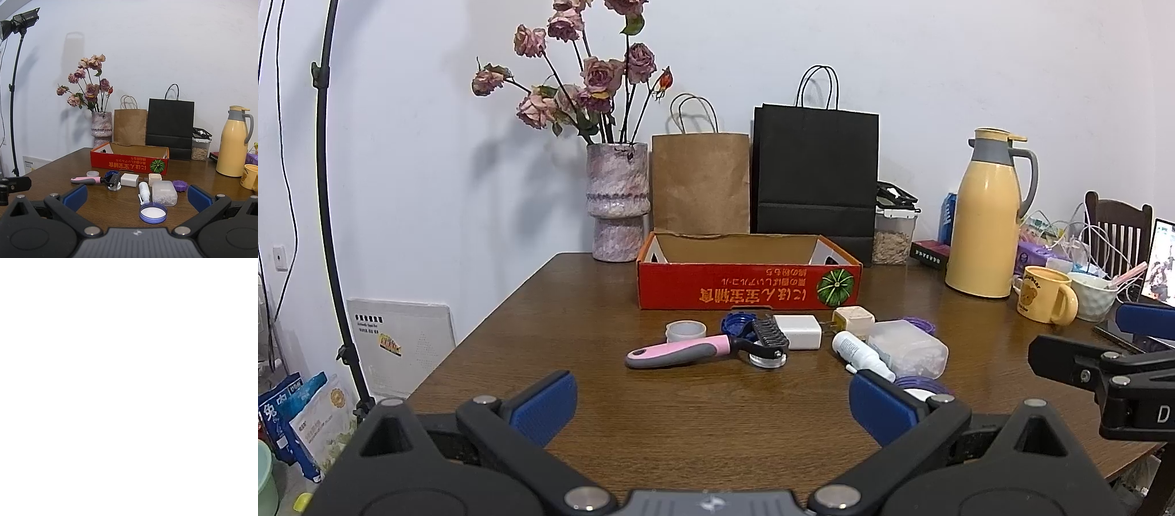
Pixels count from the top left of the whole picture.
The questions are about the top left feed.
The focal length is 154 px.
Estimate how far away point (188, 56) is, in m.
0.797
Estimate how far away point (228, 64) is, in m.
0.756
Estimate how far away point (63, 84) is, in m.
0.973
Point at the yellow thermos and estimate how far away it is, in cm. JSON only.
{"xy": [233, 142], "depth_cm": 56.1}
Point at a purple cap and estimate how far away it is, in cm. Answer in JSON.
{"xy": [180, 185], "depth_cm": 46.5}
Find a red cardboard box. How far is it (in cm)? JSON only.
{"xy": [129, 164], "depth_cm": 61.2}
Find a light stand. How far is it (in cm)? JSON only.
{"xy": [12, 100], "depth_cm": 70.8}
